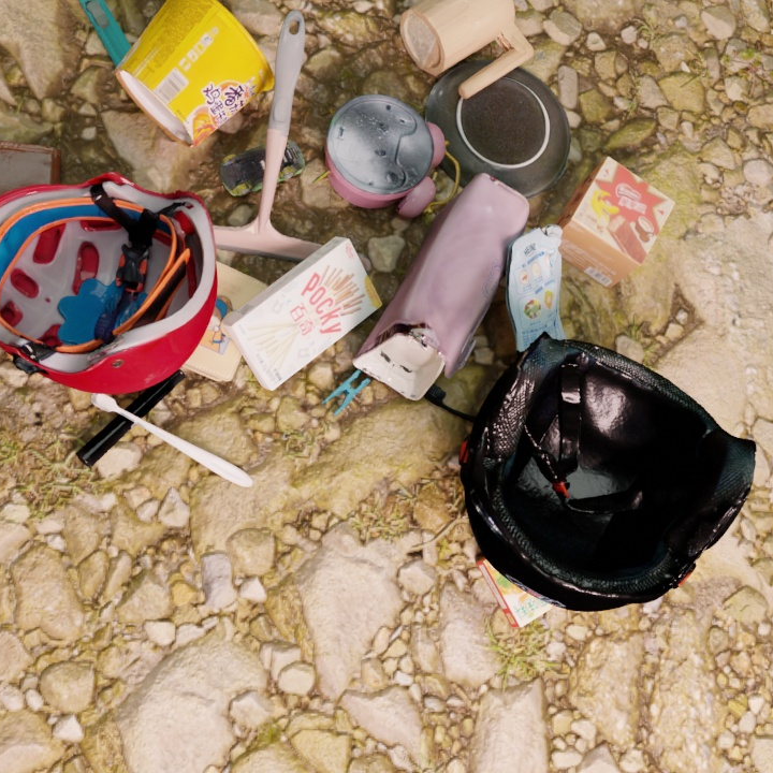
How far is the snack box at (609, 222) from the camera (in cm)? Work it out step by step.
Endpoints: (642, 178), (580, 270)
Physical size ~ 12.4 cm
Size in the image = sqrt((642 - 580)**2 + (270 - 178)**2) = 111 px
Focal length ~ 990 px
Distance from the camera = focal length * physical size / size in the image = 990 * 12.4 / 111 = 110.6 cm
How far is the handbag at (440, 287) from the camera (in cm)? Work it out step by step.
Endpoints: (511, 188), (393, 390)
Physical size ~ 23.7 cm
Size in the image = sqrt((511 - 393)**2 + (390 - 188)**2) = 234 px
Distance from the camera = focal length * physical size / size in the image = 990 * 23.7 / 234 = 100.3 cm
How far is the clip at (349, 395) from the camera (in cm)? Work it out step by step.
Endpoints: (333, 415), (371, 378)
Physical size ~ 5.6 cm
Size in the image = sqrt((371 - 333)**2 + (415 - 378)**2) = 53 px
Distance from the camera = focal length * physical size / size in the image = 990 * 5.6 / 53 = 104.6 cm
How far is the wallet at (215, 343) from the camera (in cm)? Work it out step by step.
Endpoints: (242, 272), (207, 378)
Physical size ~ 11.4 cm
Size in the image = sqrt((242 - 207)**2 + (378 - 272)**2) = 112 px
Distance from the camera = focal length * physical size / size in the image = 990 * 11.4 / 112 = 100.8 cm
